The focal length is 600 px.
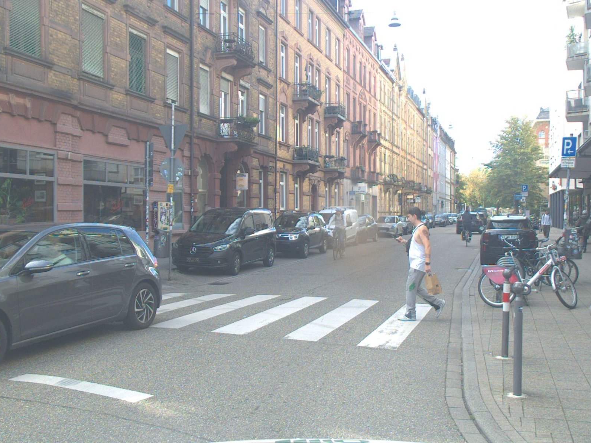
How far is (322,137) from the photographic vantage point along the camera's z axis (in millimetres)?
41190

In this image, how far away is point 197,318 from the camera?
29.3 feet

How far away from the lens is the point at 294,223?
2354 cm

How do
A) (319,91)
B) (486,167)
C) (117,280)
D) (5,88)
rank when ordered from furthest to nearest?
(486,167) > (319,91) > (5,88) > (117,280)

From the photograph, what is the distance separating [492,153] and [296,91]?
44274mm

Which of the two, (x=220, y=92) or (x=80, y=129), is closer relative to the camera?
(x=80, y=129)

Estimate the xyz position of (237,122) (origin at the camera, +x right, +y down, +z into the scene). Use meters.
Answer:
(-2.70, -4.41, 27.90)

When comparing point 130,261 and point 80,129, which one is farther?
point 80,129

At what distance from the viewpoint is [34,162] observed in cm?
1667

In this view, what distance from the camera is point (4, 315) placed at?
5933 millimetres

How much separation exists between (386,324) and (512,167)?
6538cm

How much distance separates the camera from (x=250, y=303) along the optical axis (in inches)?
419

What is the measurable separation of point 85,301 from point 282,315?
10.7 feet

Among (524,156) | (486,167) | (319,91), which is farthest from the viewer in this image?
(486,167)

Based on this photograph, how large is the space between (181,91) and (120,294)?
16.8m

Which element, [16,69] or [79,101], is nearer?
[16,69]

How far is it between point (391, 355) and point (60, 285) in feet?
12.4

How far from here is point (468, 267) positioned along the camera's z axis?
62.6 feet

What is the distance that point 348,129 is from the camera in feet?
158

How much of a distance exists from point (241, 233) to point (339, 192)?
29.0 metres

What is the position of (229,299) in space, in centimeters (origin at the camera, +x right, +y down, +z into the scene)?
(-124, 141, 1129)

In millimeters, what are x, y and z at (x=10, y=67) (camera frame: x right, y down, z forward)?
(-7116, -3658, 14790)

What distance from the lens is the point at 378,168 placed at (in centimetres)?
5963
